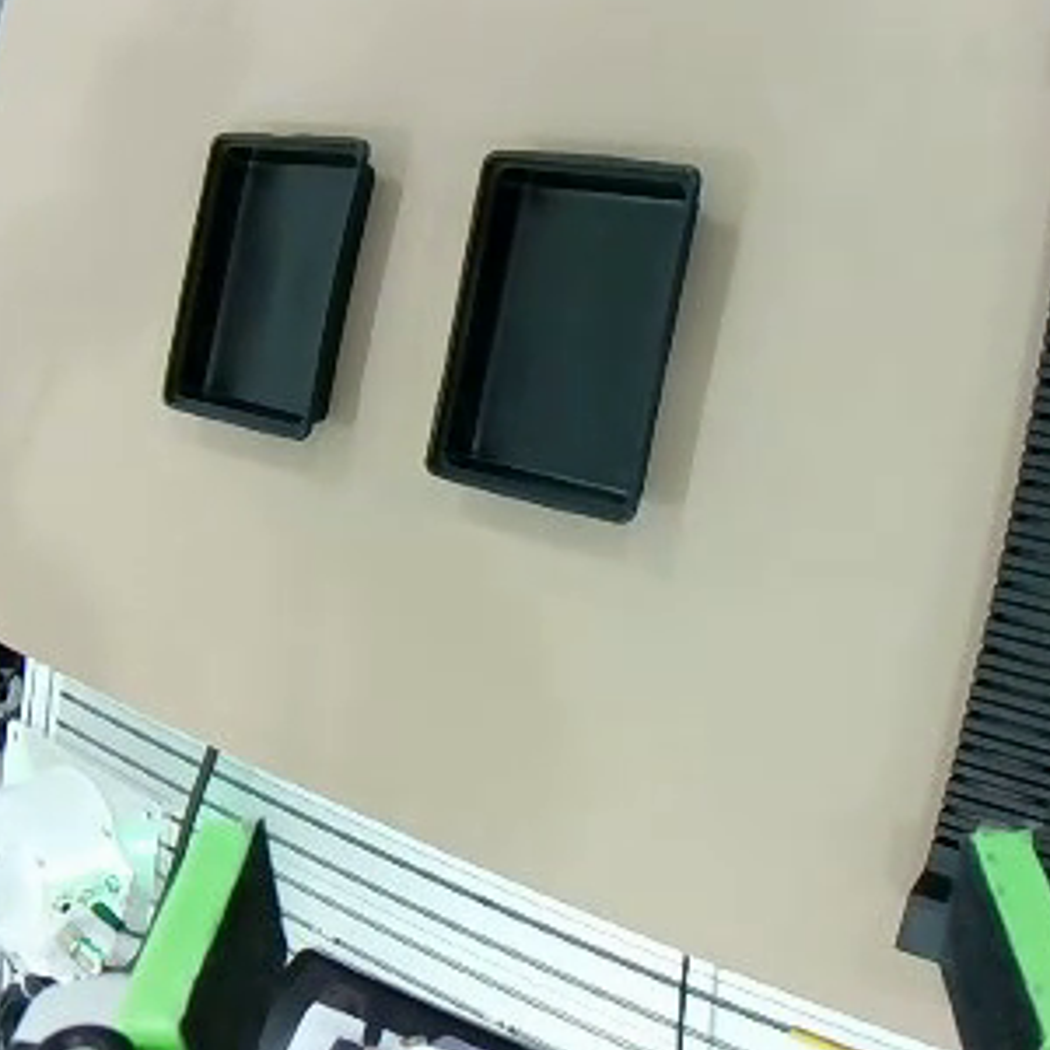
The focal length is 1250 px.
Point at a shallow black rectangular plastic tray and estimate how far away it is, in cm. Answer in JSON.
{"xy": [575, 264], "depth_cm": 69.5}
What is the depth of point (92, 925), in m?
1.049
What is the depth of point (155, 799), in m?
1.050
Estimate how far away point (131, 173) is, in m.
0.886
